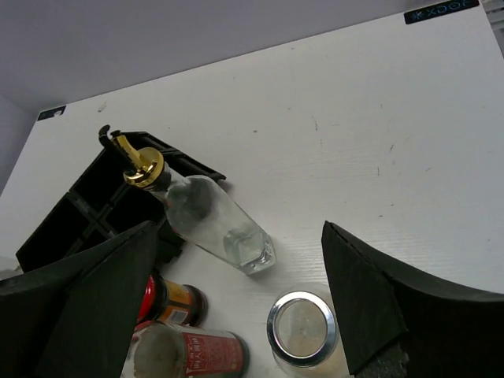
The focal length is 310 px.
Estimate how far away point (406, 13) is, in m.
0.550
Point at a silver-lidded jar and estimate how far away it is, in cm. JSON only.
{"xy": [302, 324], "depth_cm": 30.1}
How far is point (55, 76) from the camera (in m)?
0.786
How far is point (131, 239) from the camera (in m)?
0.118
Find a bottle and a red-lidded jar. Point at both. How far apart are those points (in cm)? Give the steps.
Bottle: pixel (203, 214), depth ≈ 29.7 cm
Red-lidded jar: pixel (170, 302), depth ≈ 37.2 cm
Gap in the image plane ≈ 12.4 cm
Depth gap = 37.2 − 29.7 = 7.5 cm
Distance = √(gap in the image plane² + depth gap²) = √(12.4² + 7.5²) = 14.5 cm
